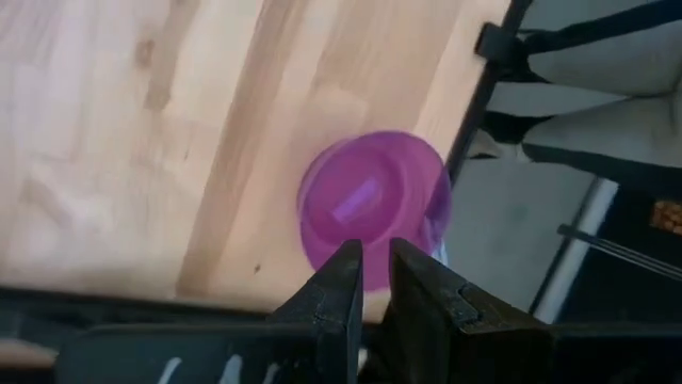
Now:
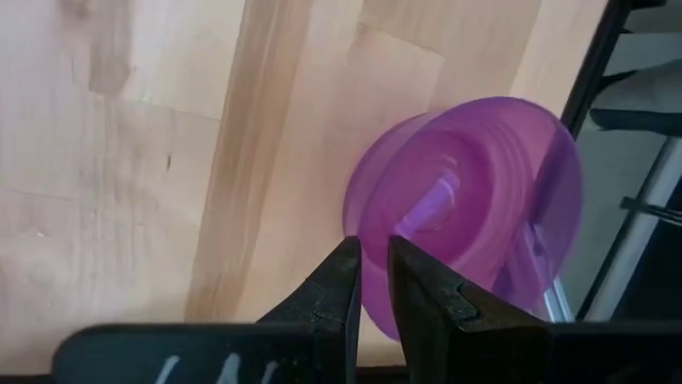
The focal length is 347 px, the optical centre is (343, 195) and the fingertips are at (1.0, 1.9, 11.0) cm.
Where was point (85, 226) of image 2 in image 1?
[128, 192]
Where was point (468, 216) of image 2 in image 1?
[385, 209]
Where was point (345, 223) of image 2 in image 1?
[298, 206]
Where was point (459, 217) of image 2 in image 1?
[380, 210]
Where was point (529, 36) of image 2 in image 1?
[426, 96]
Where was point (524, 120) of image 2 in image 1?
[421, 152]
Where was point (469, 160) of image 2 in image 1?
[387, 171]
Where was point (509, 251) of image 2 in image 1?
[415, 237]
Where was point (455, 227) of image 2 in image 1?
[376, 217]
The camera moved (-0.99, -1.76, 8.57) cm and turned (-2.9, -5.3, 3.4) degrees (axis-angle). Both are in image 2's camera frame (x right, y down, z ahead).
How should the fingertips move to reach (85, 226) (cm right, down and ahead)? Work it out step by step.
Same point in image 1: (128, 192)
Lens distortion: small
With the camera's turn undone = (128, 192) rotated by (2.9, 5.3, -3.4) degrees = (170, 186)
Shift in x = 170 − 85 = 85 px
Pixels from centre = 170 − 343 = -173 px
Depth = (focal length × move right − pixels from centre × move ahead) / shift = (347 × (-0.99) − (-173) × 8.57) / 85 = (-343.53 − (-1482.61)) / 85 = 1139.08 / 85 = 13.4 cm
Right of the camera = (x − centre x) × depth / focal length = (85 − 343) × 13.4 / 347 = -10.0 cm
Down from the camera = (y − centre y) × depth / focal length = (226 − 195) × 13.4 / 347 = 1.2 cm
Offset = (right, down, depth) − fingertips = (-10.0, 1.2, 13.4) − (1.0, 1.9, 11.0) = (-11.0, -0.7, 2.4) cm
Between the fingers? no
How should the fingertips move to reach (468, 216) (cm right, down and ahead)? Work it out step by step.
Same point in image 1: (385, 209)
Lens distortion: small
With the camera's turn undone = (385, 209) rotated by (2.9, 5.3, -3.4) degrees = (418, 188)
Shift in x = 418 − 468 = -50 px
Pixels from centre = 418 − 343 = 75 px
Depth = (focal length × move right − pixels from centre × move ahead) / shift = (347 × (-0.99) − 75 × 8.57) / (-50) = (-343.53 − 642.75) / (-50) = -986.28 / (-50) = 19.7 cm
Right of the camera = (x − centre x) × depth / focal length = (468 − 343) × 19.7 / 347 = 7.1 cm
Down from the camera = (y − centre y) × depth / focal length = (216 − 195) × 19.7 / 347 = 1.2 cm
Offset = (right, down, depth) − fingertips = (7.1, 1.2, 19.7) − (1.0, 1.9, 11.0) = (6.1, -0.7, 8.7) cm
Between the fingers? no
